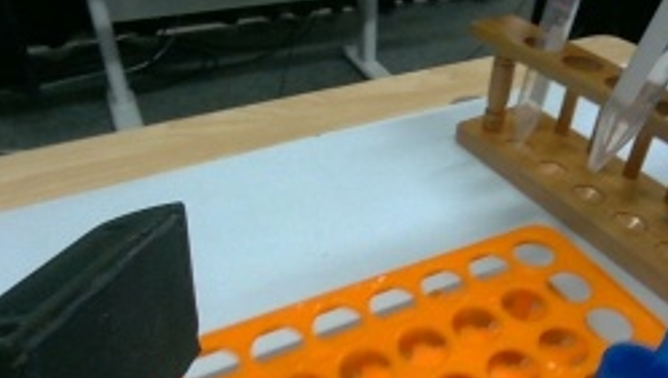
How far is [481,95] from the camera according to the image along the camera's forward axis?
19.53 inches

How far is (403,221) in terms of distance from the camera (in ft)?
1.075

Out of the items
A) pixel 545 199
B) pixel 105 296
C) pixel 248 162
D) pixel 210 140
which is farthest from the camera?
pixel 210 140

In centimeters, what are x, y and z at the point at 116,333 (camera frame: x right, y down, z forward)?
(-2.6, 1.7, 7.3)

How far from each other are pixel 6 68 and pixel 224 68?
0.595 metres

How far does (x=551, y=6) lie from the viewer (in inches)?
11.91

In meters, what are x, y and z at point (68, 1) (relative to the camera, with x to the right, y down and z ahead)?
(-0.821, -0.587, 1.955)

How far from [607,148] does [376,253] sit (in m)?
0.134

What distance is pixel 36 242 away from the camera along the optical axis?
12.59 inches

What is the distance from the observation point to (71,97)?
1.788m

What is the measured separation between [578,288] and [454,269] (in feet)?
0.168

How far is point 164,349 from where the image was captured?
3.26 inches

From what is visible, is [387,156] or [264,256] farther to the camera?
[387,156]

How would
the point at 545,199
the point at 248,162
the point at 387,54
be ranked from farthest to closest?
1. the point at 387,54
2. the point at 248,162
3. the point at 545,199

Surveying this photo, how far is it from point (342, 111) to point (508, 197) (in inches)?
6.91

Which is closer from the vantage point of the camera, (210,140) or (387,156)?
(387,156)

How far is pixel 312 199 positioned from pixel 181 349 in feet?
0.853

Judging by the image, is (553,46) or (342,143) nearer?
(553,46)

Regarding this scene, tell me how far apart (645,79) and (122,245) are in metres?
0.173

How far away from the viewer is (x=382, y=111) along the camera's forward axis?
47.2cm

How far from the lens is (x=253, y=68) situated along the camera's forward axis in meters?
1.920

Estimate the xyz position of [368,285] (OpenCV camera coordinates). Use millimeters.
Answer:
(14, 37, 221)

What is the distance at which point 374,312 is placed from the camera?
21.8 centimetres
